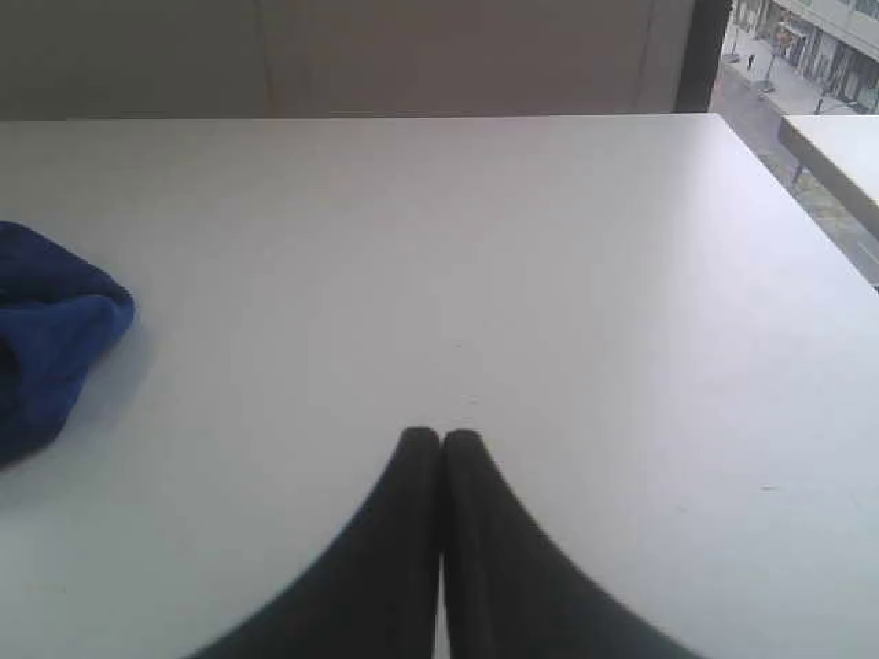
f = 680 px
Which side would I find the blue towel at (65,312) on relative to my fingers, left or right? left
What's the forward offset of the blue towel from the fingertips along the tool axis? 219 mm
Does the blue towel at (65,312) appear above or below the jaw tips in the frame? above
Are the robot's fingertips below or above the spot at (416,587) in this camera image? above
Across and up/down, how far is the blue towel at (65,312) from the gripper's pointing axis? left by 183 mm, down by 52 mm
